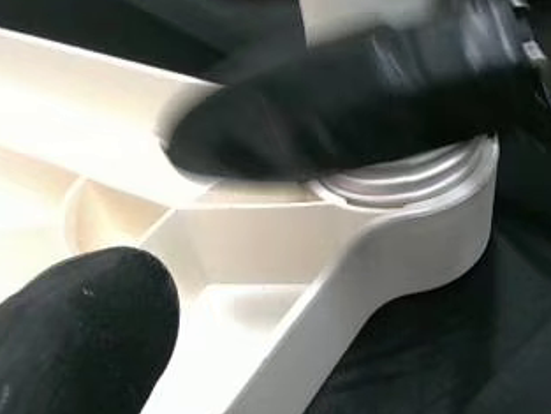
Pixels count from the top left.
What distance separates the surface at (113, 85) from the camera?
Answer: 21.6 centimetres
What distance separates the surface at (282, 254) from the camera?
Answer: 17.0 centimetres
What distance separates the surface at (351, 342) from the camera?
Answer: 16.5 centimetres
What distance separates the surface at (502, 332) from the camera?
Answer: 15.9 centimetres
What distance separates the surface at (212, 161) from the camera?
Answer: 14.9 centimetres
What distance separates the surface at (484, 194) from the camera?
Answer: 16.2 centimetres
